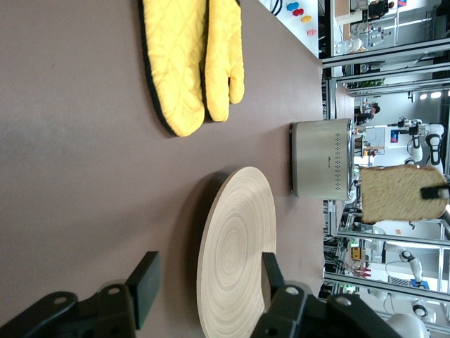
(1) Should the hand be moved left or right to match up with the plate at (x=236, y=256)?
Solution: Right
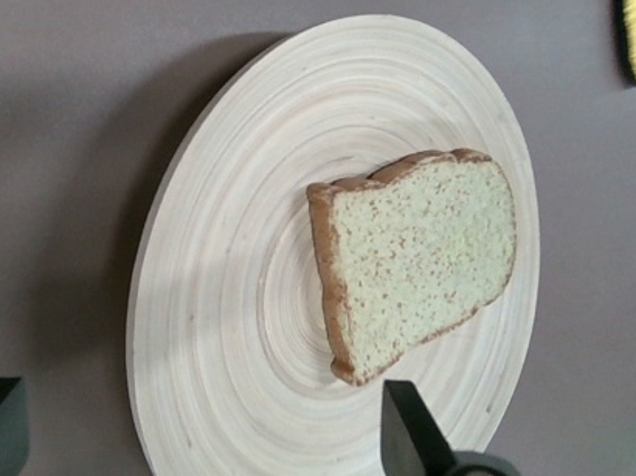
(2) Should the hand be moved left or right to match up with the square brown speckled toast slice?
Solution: Right
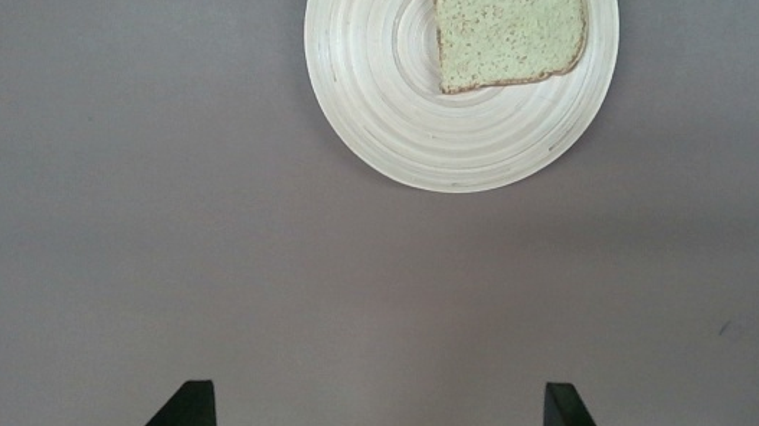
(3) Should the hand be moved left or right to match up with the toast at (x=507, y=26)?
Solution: Right
